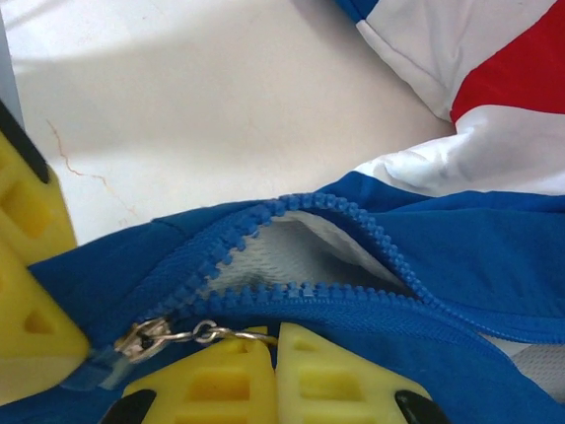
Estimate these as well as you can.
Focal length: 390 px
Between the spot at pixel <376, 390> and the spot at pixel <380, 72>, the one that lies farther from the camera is the spot at pixel <380, 72>.
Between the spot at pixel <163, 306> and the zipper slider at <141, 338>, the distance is 0.3 in.
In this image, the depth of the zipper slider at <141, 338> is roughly 3.2 in.
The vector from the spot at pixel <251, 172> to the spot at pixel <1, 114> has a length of 6.1 in.
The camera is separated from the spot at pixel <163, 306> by 3.2 in.
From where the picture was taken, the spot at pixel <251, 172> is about 9.0 in away.
